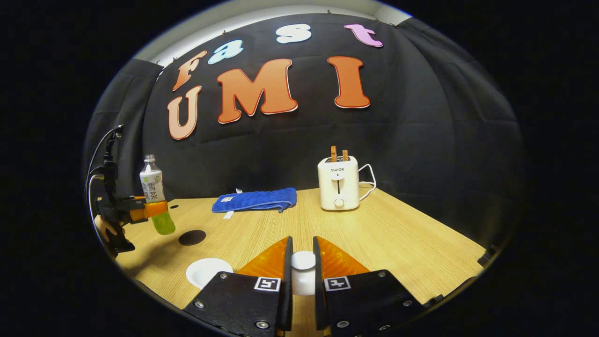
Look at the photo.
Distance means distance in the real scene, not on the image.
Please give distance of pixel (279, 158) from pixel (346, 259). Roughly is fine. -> 0.55 m
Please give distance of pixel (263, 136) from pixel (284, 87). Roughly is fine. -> 0.25 m
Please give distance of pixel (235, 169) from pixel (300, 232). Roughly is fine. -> 0.46 m
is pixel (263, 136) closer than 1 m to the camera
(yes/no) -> Yes
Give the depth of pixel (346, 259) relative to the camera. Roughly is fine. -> 0.10 m
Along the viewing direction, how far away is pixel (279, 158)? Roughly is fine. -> 0.62 m
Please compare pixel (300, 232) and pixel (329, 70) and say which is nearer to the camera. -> Pixel (300, 232)
